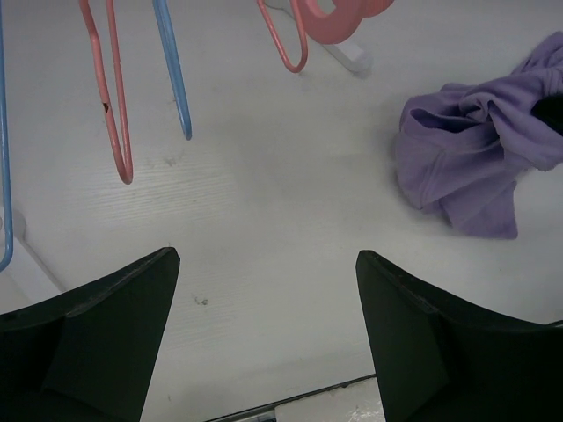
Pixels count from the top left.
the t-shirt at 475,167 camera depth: 0.428 m
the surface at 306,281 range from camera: 0.459 m
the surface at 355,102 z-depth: 0.520 m
